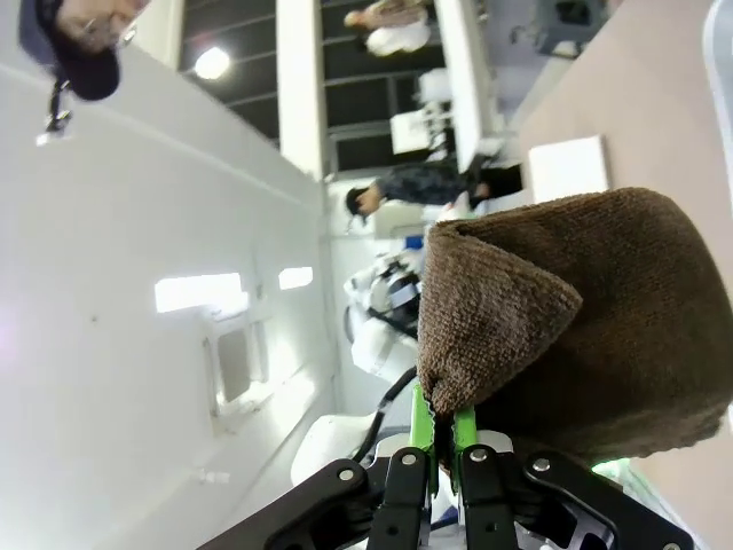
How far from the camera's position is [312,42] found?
189.81 inches

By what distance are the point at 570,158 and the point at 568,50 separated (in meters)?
1.849

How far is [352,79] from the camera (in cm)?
523.5

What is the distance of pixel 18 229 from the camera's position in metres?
1.272

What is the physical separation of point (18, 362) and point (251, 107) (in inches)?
177.32

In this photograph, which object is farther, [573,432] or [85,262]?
[85,262]

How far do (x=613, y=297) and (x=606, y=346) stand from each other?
0.052 ft

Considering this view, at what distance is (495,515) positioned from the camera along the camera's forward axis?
0.249 feet

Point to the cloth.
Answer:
(584, 321)

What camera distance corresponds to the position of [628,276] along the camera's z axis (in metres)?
0.116

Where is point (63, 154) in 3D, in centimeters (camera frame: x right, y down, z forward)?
(-135.8, -61.0, 150.6)

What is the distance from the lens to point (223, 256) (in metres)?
2.984

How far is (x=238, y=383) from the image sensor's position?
3002 millimetres

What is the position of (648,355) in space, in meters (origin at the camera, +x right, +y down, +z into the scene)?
(0.096, 0.023, 0.115)

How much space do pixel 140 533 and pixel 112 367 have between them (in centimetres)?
87.5

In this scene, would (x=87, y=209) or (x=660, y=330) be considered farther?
(x=87, y=209)

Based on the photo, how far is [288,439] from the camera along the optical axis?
370.5 centimetres

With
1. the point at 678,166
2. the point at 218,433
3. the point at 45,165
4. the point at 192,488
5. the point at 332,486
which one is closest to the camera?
the point at 332,486
